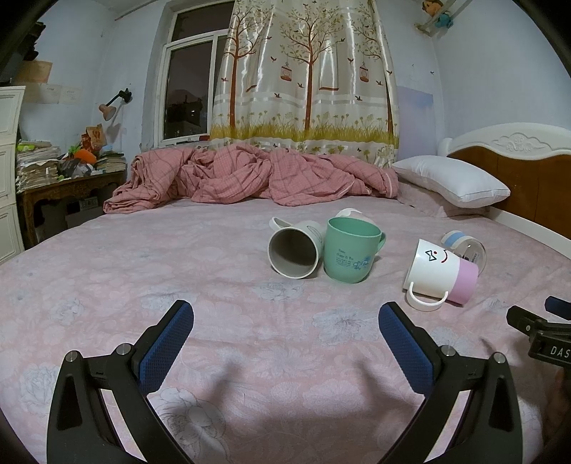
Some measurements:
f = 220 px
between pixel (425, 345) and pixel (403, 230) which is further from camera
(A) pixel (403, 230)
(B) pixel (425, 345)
A
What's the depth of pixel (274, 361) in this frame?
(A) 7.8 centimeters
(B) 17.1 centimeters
B
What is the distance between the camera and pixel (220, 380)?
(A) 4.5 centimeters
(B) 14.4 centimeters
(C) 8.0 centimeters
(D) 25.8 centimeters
B
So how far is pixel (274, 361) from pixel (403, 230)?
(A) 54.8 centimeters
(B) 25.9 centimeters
A
